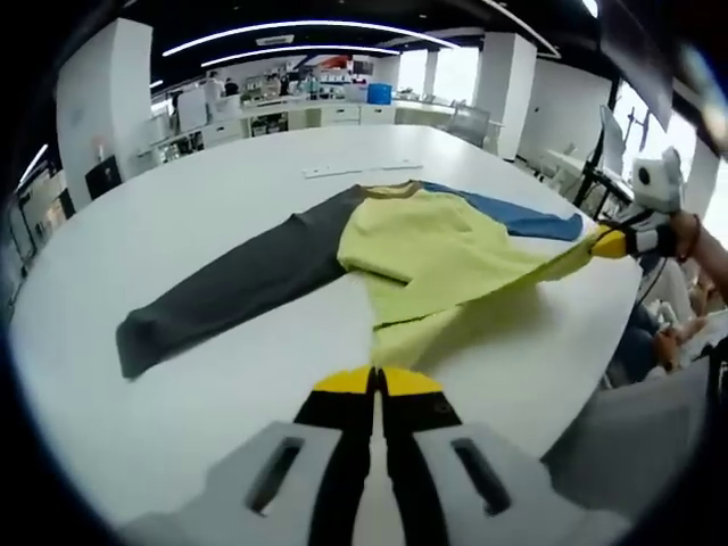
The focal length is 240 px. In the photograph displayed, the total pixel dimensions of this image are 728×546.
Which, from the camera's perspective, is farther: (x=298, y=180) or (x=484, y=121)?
(x=484, y=121)

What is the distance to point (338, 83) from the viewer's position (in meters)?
4.645

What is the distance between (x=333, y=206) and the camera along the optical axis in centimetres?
38.7

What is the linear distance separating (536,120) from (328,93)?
4609mm

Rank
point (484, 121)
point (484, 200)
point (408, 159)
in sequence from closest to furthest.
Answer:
point (484, 200), point (408, 159), point (484, 121)

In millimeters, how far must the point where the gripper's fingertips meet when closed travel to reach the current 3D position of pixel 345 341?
93

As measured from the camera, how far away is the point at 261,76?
390.3 centimetres

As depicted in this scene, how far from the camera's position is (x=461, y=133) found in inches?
95.53

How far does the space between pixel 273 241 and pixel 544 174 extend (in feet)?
10.852

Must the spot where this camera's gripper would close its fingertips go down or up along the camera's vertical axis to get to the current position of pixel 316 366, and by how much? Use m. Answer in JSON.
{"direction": "down", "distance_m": 0.035}

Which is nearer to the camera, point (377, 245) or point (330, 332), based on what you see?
point (330, 332)

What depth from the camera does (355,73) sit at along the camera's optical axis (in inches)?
157.43

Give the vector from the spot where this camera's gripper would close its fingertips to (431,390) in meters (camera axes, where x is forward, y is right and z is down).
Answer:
(-0.037, 0.026, 0.000)

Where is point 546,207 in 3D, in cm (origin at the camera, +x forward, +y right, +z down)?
(49.3, 44.7, -15.7)

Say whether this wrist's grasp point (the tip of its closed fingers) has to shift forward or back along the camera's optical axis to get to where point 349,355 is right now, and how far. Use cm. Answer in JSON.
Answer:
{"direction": "forward", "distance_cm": 7.9}

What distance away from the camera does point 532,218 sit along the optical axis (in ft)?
1.379

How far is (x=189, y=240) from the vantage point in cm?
30.4

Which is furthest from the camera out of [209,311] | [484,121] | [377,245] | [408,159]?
[484,121]

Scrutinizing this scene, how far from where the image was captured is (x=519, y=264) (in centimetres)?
29.7

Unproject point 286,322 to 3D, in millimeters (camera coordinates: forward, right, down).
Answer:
(222, -87, 54)

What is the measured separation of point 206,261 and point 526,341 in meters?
0.413

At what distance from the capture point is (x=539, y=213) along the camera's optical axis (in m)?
0.449

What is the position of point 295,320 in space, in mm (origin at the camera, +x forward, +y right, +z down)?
(225, -79, 52)

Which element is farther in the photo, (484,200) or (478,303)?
(484,200)

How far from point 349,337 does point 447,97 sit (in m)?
6.045

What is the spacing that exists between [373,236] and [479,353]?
0.201 m

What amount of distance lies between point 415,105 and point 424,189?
319.6cm
